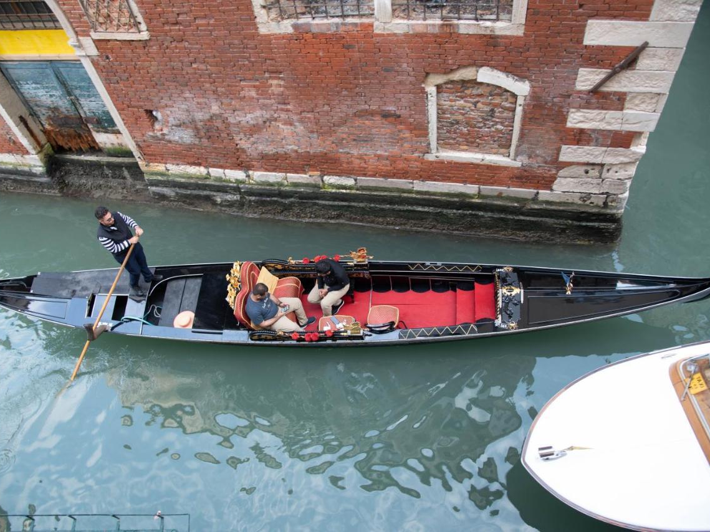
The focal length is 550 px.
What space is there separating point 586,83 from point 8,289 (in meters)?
6.73

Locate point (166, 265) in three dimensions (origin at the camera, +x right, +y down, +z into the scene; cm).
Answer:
(-248, -1, 709)

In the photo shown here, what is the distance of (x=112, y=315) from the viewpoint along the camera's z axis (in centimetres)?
607

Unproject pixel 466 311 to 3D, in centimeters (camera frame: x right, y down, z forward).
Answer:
(121, 50, 598)

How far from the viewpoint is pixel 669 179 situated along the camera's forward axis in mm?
7549

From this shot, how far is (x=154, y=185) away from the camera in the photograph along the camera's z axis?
8.02m

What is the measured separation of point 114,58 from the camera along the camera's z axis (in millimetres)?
6455

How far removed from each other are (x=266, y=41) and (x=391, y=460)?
4.56 m

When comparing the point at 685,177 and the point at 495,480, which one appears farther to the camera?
the point at 685,177

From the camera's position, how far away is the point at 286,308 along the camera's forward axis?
5.89 metres

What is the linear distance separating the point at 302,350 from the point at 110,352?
231 cm

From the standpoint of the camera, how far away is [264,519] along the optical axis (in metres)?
5.07

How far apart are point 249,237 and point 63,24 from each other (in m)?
3.36

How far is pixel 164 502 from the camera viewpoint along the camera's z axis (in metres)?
5.23

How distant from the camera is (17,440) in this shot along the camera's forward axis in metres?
5.72

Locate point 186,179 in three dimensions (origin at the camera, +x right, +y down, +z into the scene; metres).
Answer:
(-2.43, -1.25, 7.81)

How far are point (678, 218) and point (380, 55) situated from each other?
441 centimetres

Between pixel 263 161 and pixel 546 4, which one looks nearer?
pixel 546 4

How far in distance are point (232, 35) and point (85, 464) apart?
15.7 ft

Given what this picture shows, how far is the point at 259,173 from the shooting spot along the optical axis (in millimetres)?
7486

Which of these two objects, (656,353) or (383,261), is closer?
(656,353)

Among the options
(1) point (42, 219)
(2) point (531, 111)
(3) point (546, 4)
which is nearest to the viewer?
(3) point (546, 4)

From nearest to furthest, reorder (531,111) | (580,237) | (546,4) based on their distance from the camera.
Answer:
(546,4), (531,111), (580,237)
